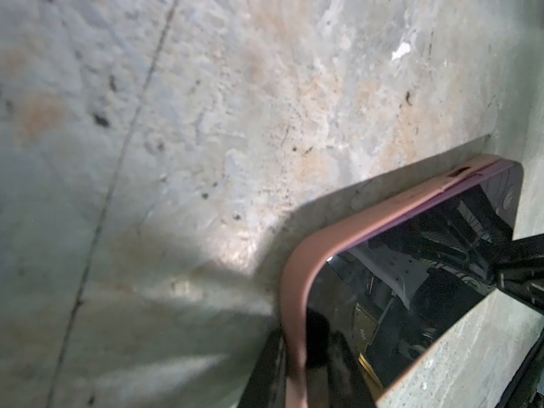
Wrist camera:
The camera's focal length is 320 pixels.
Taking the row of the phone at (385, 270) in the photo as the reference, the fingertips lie below it.
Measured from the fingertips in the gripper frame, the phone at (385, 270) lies 2.8 centimeters to the right, 1.3 centimeters up and 1.6 centimeters forward.
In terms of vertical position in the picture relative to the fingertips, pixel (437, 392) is further down.
